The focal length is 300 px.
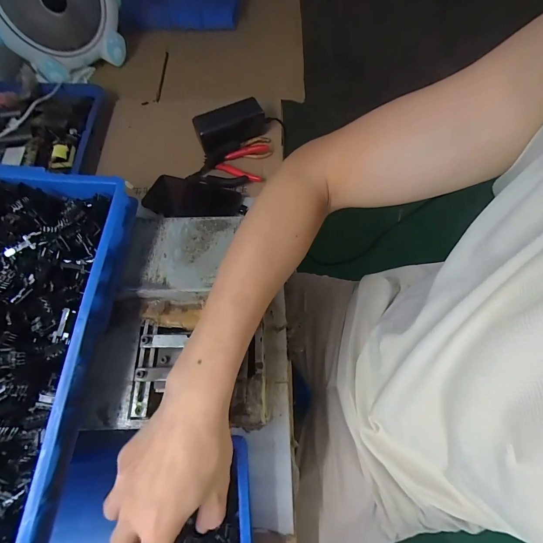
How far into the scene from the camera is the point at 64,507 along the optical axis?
35.0cm

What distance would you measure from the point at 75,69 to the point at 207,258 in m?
0.619

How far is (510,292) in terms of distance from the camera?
0.218 metres

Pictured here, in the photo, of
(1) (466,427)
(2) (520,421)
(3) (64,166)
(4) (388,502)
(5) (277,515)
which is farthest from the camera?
(3) (64,166)

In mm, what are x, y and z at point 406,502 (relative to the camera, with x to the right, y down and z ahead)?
(176, 301, 390)

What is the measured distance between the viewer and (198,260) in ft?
1.197

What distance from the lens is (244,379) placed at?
326 millimetres

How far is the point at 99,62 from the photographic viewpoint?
0.682 m

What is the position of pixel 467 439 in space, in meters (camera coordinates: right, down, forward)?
(0.182, 0.157, 0.278)

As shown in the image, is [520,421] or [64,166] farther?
[64,166]

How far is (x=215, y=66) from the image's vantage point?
3.090 feet

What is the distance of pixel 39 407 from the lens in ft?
0.909

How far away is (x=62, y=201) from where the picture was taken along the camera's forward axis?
1.210 ft

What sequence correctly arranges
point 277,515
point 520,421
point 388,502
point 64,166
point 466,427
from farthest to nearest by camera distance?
1. point 64,166
2. point 388,502
3. point 277,515
4. point 466,427
5. point 520,421

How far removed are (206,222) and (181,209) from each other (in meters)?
0.168

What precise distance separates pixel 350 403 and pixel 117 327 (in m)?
0.325

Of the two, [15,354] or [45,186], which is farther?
[45,186]

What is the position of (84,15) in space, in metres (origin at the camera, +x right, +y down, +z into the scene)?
(-0.375, -0.514, 0.599)

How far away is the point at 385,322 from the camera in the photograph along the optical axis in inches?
15.97

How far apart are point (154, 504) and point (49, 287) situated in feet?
0.738

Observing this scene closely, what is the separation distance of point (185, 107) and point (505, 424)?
0.739 m

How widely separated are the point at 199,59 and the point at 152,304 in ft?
2.852

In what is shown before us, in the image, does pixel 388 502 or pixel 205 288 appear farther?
pixel 388 502
